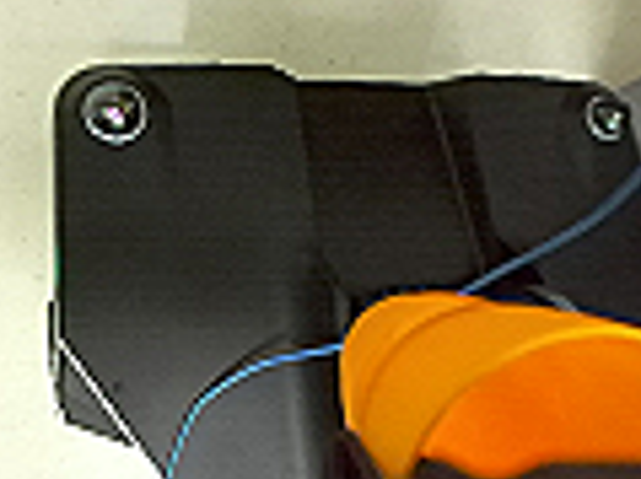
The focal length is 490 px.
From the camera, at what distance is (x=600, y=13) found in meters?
1.035

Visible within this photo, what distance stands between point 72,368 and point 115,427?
0.059m

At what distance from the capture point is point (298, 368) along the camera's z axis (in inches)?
16.04

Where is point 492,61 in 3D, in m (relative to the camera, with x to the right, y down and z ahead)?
(0.313, -0.326, 0.931)

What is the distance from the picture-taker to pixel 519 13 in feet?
3.169

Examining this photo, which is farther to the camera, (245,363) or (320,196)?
(320,196)

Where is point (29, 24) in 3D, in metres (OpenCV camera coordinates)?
(-0.419, -0.311, 0.669)

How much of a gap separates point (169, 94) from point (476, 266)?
0.353 meters

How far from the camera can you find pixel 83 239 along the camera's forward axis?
39.0cm

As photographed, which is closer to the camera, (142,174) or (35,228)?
(142,174)

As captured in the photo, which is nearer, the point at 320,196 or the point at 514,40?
the point at 320,196

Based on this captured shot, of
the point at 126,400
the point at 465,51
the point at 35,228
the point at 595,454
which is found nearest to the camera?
the point at 595,454

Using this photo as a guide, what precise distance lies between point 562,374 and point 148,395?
1.011 feet

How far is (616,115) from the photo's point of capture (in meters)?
0.594

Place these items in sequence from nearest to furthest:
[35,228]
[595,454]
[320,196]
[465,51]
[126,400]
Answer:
1. [595,454]
2. [126,400]
3. [320,196]
4. [35,228]
5. [465,51]

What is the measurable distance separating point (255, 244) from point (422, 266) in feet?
0.594

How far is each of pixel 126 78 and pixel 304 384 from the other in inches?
12.28

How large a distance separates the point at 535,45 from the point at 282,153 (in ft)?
2.406

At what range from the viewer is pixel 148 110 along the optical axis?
42.4 cm

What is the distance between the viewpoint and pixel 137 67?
43.9 centimetres

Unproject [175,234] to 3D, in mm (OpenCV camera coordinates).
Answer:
(-126, -5, 414)

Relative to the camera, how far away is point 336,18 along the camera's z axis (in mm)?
834

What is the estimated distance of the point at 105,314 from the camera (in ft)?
1.253
